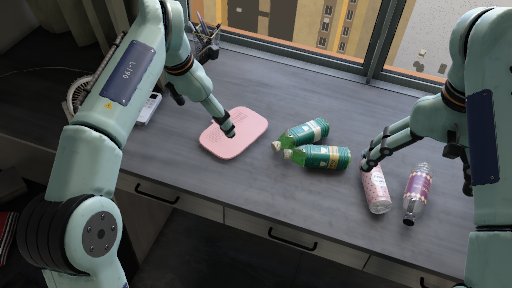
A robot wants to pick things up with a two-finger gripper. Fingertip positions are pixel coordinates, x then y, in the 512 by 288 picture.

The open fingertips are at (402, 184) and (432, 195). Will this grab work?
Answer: Yes

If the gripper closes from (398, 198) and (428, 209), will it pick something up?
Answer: No

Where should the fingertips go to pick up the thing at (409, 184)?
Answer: [[403, 185], [431, 196]]

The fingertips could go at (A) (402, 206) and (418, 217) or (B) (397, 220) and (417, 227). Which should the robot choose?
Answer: B

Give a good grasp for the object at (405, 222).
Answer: [[399, 217], [416, 227]]

